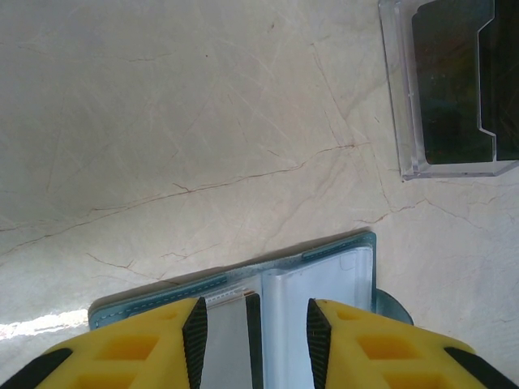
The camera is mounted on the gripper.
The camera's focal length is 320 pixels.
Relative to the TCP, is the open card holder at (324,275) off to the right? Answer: yes
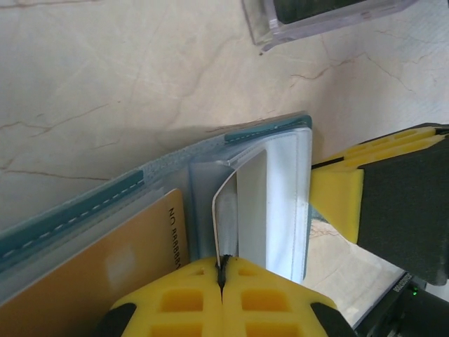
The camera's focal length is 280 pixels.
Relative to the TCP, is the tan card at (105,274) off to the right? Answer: no
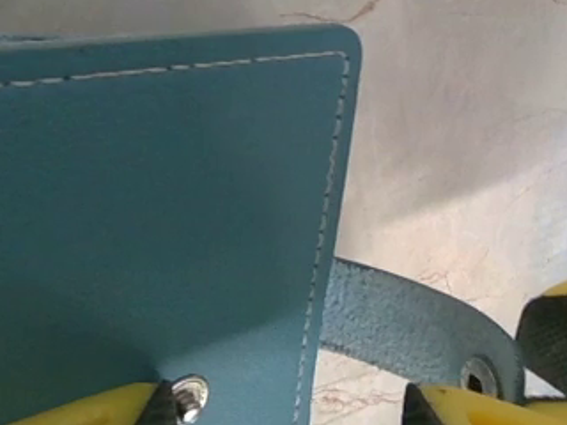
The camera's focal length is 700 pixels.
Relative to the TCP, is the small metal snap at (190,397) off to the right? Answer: no
